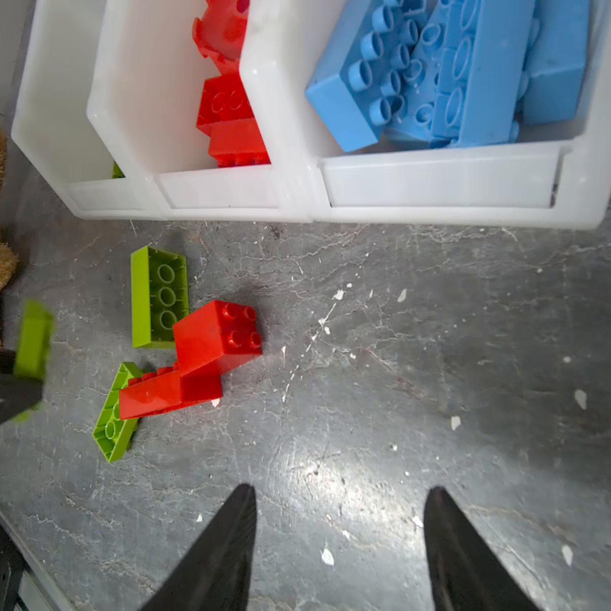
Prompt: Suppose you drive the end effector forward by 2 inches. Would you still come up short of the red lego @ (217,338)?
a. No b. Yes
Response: b. Yes

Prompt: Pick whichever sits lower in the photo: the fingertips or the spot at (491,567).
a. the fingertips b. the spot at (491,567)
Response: b. the spot at (491,567)

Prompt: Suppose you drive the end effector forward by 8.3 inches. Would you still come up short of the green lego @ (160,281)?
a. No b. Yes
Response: a. No

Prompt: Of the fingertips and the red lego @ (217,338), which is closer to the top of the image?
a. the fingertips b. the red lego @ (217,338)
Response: b. the red lego @ (217,338)

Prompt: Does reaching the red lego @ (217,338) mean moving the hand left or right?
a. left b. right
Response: a. left

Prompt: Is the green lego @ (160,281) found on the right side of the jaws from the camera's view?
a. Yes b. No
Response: b. No

